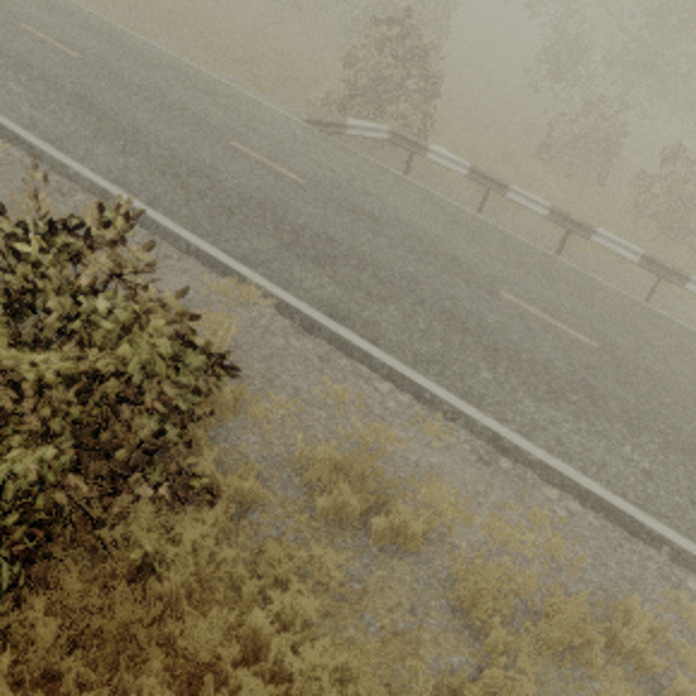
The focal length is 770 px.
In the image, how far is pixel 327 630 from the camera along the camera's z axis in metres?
6.07

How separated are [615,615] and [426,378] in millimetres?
3793

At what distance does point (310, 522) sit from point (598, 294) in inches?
364

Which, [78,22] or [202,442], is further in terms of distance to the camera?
[78,22]

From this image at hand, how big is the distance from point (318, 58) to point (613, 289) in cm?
1390

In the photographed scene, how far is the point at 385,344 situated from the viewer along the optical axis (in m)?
10.00

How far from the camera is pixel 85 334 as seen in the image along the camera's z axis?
5206 mm

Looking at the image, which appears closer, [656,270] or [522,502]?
[522,502]

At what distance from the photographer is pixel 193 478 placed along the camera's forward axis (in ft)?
20.3

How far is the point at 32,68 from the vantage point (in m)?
14.6

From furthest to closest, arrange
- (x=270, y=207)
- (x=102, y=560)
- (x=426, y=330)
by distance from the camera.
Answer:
(x=270, y=207) → (x=426, y=330) → (x=102, y=560)

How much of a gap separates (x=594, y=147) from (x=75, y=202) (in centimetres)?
1624

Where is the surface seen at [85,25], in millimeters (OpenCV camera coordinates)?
(-6071, -7372, 18665)

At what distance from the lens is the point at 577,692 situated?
6162mm

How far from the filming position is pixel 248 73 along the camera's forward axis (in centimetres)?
2040

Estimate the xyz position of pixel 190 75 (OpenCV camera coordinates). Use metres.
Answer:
(-3.52, -6.04, 18.01)

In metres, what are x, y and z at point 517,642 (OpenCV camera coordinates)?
(1.41, 2.45, 6.15)

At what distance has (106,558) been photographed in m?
6.02

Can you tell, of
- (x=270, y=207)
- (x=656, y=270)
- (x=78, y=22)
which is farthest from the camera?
(x=78, y=22)

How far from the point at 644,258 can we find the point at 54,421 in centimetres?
1277

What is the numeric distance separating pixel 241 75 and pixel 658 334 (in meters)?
12.5

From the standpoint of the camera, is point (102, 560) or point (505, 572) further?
point (505, 572)
